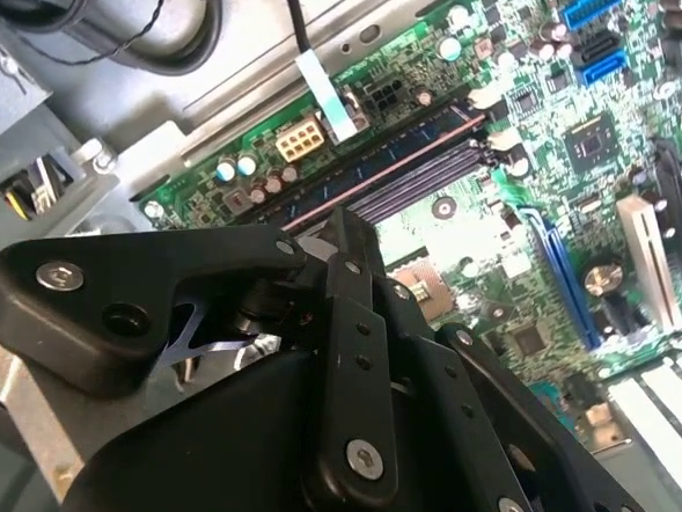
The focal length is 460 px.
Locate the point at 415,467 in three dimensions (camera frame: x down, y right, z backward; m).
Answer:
(0.034, 0.012, -0.073)

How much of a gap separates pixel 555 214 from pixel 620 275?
5.3 centimetres

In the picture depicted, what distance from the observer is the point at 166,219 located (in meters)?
0.220

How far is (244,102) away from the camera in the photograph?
0.202 m

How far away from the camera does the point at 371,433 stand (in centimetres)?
6.7

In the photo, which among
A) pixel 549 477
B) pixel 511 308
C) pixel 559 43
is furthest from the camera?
pixel 511 308

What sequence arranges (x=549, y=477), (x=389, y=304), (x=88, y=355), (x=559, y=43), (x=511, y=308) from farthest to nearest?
(x=511, y=308) → (x=559, y=43) → (x=389, y=304) → (x=549, y=477) → (x=88, y=355)

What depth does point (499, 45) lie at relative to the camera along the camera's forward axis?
0.615 ft

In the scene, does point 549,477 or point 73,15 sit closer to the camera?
point 549,477

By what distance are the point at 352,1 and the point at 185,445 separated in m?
0.186

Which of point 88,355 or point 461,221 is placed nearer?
point 88,355

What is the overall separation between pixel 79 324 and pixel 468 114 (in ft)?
0.506

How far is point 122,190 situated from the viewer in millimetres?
220

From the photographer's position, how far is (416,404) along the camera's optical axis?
86mm

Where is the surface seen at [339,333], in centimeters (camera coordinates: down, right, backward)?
(1.4, 0.0, -8.7)

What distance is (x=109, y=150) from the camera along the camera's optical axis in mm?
180

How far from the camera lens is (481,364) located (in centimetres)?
10.8

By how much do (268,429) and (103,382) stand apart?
0.081ft

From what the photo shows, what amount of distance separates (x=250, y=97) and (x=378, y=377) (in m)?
0.159

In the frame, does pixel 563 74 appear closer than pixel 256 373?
No

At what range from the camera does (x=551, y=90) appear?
198mm

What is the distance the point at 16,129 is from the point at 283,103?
10.6 cm

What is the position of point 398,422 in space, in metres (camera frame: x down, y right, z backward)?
(0.029, 0.010, -0.082)
